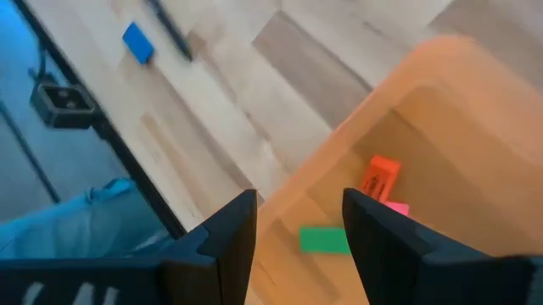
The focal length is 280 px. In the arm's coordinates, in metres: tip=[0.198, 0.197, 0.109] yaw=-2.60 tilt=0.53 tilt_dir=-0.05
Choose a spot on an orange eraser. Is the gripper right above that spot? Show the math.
Orange eraser: at (382, 173)
Spot straight below the gripper: (357, 166)
Error right in the picture ≈ 0.020 m
Error up in the picture ≈ -0.002 m
Picture right, in the arm's axes = (cos(yaw), sin(yaw)) = (cos(-2.60), sin(-2.60)) = (-0.857, -0.516)
Picture up, in the arm's axes = (-sin(yaw), cos(yaw)) = (0.516, -0.857)
Move = error right × picture right + error up × picture up = 0.020 × (-0.857, -0.516) + (-0.002) × (0.516, -0.857) = (-0.018, -0.009) m
Goal = tip + move = (0.198, 0.197) + (-0.018, -0.009) = (0.180, 0.188) m
Length of the move = √((-0.018)² + (-0.009)²) = 0.02012 m
Lined up (within 0.02 m)? 0.02012 ≥ 0.02, so no
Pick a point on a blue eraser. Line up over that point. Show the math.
Blue eraser: at (138, 43)
Spot straight below the gripper: (357, 166)
Error right in the picture ≈ -0.230 m
Error up in the picture ≈ 0.122 m
Picture right, in the arm's axes = (cos(yaw), sin(yaw)) = (cos(-2.60), sin(-2.60)) = (-0.857, -0.516)
Picture up, in the arm's axes = (-sin(yaw), cos(yaw)) = (0.516, -0.857)
Move = error right × picture right + error up × picture up = -0.230 × (-0.857, -0.516) + 0.122 × (0.516, -0.857) = (0.260, 0.014) m
Goal = tip + move = (0.198, 0.197) + (0.260, 0.014) = (0.458, 0.211) m
Length of the move = √(0.260² + 0.014²) = 0.260 m
Lined up before the move (within 0.02 m)? 0.260 ≥ 0.02, so no
